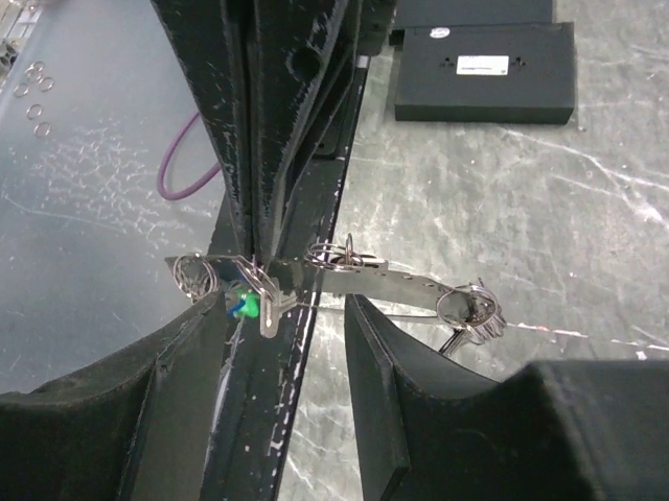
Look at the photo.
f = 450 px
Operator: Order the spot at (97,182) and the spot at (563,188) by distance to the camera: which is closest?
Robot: the spot at (563,188)
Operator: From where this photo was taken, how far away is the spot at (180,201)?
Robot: 0.471 metres
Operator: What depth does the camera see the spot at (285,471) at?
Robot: 0.366 metres
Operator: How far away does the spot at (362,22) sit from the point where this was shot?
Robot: 0.141 metres
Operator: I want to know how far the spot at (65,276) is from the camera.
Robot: 0.463 metres
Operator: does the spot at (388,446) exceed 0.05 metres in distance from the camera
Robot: yes
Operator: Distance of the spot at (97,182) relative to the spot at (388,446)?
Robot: 0.521 metres
